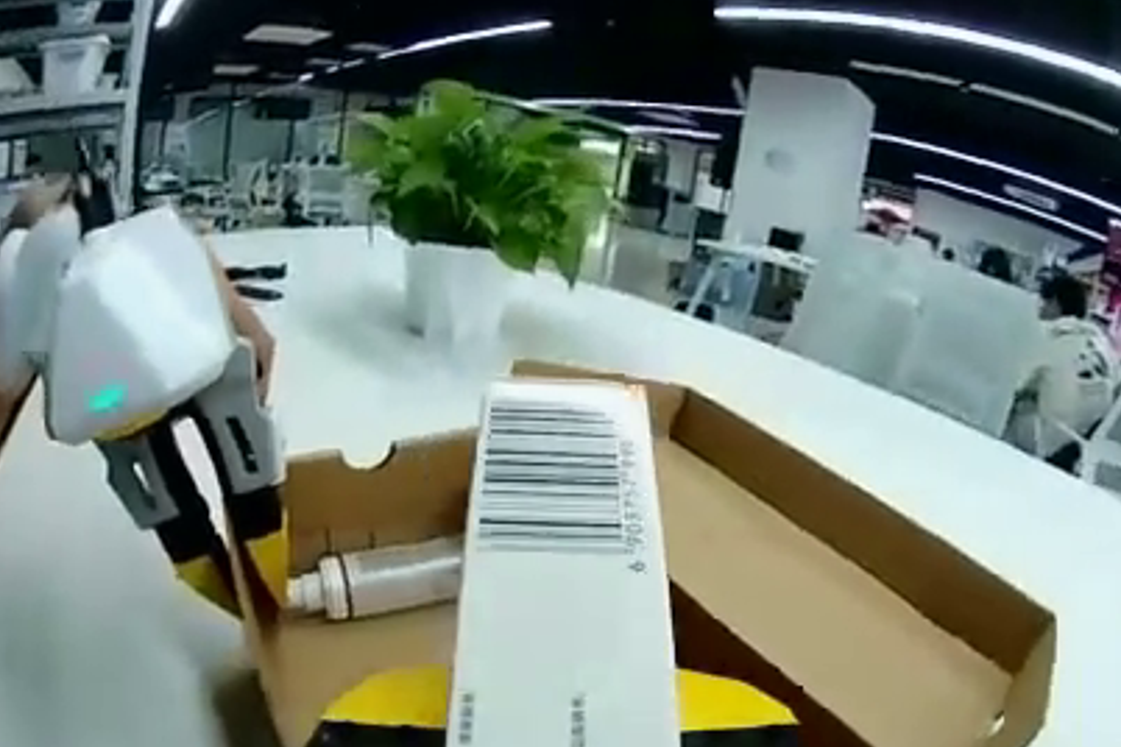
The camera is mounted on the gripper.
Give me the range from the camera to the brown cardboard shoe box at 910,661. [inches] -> Approximately 8.1 inches.
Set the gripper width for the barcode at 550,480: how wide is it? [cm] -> Somewhere near 2.1 centimeters.
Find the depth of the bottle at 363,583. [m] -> Roughly 0.290 meters from the viewpoint.
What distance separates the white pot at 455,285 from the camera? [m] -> Estimated at 0.736 meters.
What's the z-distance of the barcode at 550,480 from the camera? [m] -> Estimated at 0.088 meters.
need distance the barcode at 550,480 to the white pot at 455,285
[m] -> Straight line: 0.678 meters.
